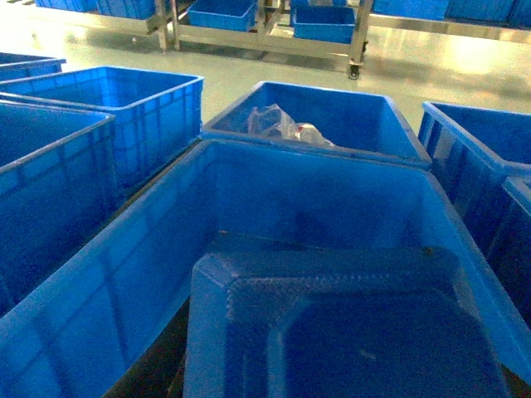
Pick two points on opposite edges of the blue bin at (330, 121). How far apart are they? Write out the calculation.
Physical size ≈ 34.7 cm
Opposite edges: (227, 107), (414, 133)
Size in pixels = sqrt((414 - 227)^2 + (133 - 107)^2) = 189 px
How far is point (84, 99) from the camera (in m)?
0.894
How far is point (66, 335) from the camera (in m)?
0.229
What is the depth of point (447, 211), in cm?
36.0
